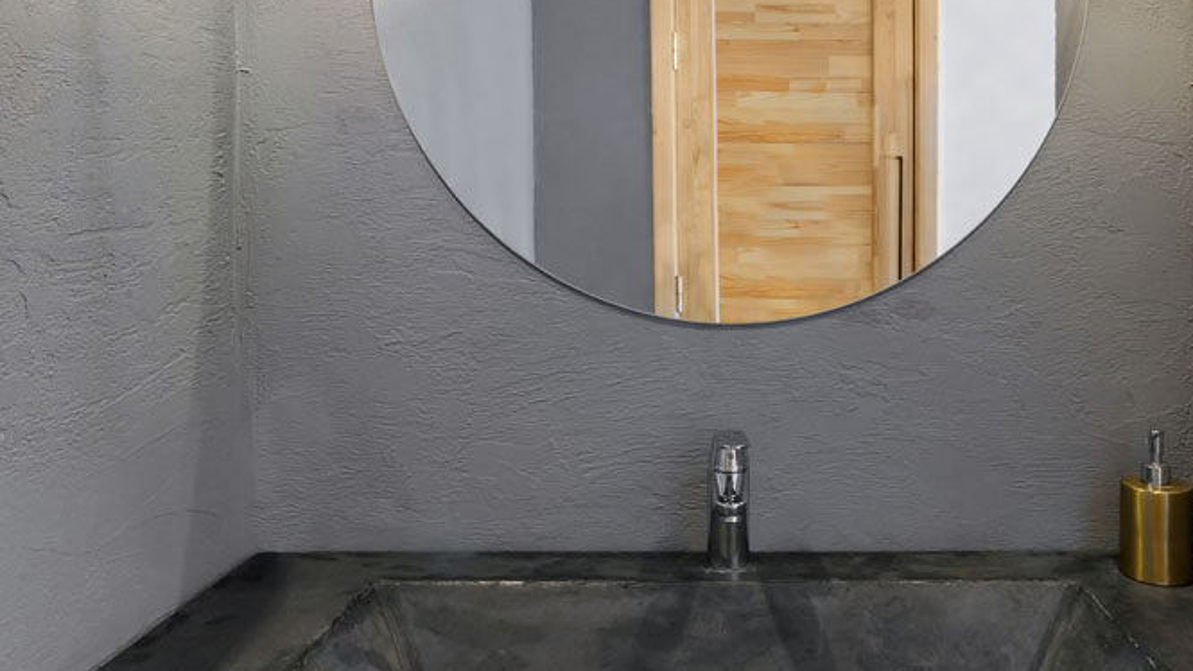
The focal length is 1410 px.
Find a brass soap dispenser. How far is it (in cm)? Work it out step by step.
Pixel: (1156, 521)
Edge pixels: (1150, 431), (1166, 587)
Size in the image = √((1166 − 1150)² + (587 − 431)²) = 157 px
Real size ≈ 13.7 cm
Distance from the camera = focal length × real size ÷ size in the image = 1410 × 13.7 ÷ 157 = 123.0 cm
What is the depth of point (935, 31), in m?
1.299
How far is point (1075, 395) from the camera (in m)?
1.322
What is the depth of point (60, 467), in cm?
103.9
